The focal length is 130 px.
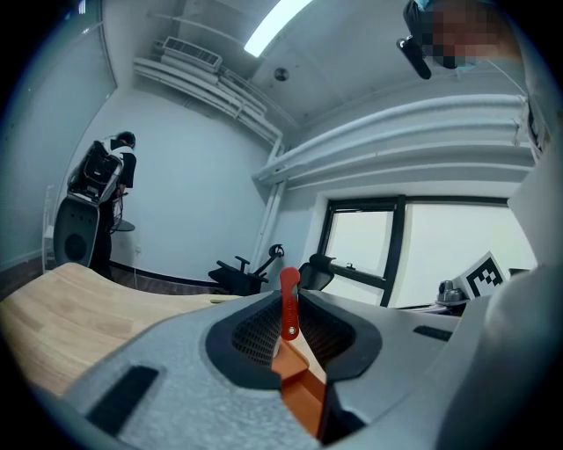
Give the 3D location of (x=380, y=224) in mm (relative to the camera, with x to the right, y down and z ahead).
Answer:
(1019, -6, 1245)

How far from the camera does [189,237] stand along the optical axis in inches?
63.66

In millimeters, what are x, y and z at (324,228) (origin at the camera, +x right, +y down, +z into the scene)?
(516, 50, 1706)

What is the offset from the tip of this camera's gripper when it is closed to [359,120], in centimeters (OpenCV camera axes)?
(54.5, -83.1, 65.3)

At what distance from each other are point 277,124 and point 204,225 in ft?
7.259

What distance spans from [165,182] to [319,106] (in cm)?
255.2

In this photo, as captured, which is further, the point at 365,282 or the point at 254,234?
the point at 254,234

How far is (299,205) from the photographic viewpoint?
185.2 cm

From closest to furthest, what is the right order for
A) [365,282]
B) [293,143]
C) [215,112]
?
[365,282], [215,112], [293,143]

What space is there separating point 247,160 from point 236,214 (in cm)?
95.3

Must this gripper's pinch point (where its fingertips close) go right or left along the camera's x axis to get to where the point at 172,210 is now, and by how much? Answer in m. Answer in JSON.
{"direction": "left", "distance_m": 1.494}

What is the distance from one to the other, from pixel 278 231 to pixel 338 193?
1.021 metres

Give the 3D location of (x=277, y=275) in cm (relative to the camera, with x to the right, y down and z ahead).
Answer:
(-10.0, 69.0, 174.9)

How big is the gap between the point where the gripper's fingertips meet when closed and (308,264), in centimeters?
140.1

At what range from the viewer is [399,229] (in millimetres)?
1004

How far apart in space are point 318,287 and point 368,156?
1290mm

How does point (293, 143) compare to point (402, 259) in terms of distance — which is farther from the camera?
point (293, 143)

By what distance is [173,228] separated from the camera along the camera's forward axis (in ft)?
4.858

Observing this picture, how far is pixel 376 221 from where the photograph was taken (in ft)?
4.230

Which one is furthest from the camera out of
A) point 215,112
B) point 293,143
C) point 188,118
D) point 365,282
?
point 293,143

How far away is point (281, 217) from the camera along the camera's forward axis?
2083 mm

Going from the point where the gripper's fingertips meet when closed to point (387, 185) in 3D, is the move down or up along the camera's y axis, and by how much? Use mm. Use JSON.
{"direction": "up", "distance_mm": 421}

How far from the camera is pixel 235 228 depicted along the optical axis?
6.678 ft

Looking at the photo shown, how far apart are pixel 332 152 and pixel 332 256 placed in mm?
1188

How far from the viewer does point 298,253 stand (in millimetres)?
1594

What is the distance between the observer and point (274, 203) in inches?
76.66

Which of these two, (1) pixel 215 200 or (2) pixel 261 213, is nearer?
(1) pixel 215 200
